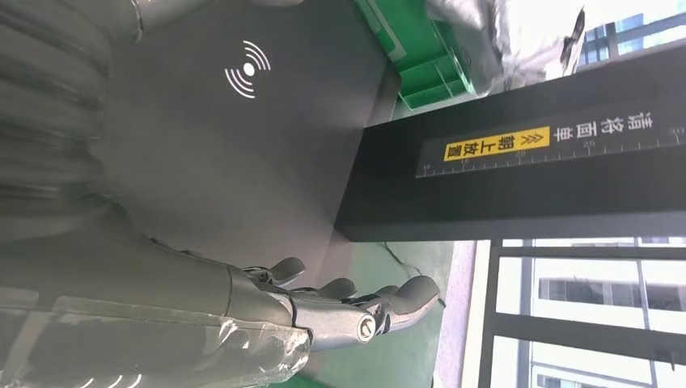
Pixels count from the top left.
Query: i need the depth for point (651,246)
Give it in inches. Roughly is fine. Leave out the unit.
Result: 109
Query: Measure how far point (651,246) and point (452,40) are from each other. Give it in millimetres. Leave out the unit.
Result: 3334
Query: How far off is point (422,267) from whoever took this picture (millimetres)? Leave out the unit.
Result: 630
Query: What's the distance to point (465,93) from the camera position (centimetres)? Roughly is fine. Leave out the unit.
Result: 55
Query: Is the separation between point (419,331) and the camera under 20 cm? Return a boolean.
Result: false
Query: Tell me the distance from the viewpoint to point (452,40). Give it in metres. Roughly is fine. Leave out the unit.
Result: 0.49
